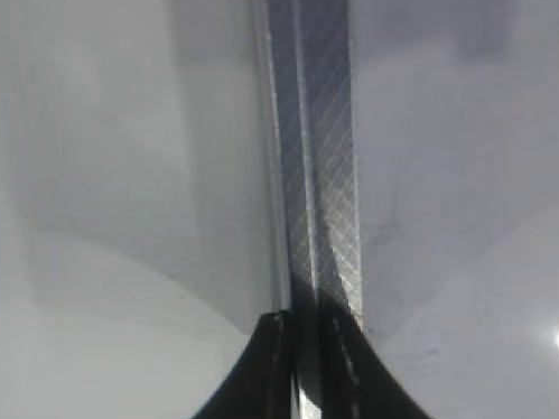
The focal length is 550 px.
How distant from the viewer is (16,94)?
0.102 metres

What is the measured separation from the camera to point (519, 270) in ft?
0.412

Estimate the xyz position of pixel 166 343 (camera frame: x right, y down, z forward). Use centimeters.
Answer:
(-2.5, 3.0, 12.4)

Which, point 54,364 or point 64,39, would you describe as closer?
point 64,39

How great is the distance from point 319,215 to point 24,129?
0.192ft

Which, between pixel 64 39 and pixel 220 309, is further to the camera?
pixel 220 309

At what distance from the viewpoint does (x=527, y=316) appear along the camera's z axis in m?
0.130

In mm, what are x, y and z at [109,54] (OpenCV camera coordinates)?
(-31, -28, 103)

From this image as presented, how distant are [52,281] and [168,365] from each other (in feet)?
0.104

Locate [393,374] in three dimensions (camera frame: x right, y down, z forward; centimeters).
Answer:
(2.7, 4.0, 13.1)

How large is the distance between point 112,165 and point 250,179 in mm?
27

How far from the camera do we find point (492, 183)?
117 millimetres

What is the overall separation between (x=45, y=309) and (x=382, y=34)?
0.287 ft

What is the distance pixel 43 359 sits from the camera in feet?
0.394

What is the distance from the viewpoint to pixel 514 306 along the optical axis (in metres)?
0.129

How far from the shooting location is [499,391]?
0.137m

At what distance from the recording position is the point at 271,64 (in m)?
0.102

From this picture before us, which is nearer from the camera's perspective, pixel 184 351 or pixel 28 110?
pixel 28 110

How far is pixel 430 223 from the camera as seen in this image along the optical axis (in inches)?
4.66

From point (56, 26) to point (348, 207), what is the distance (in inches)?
2.52
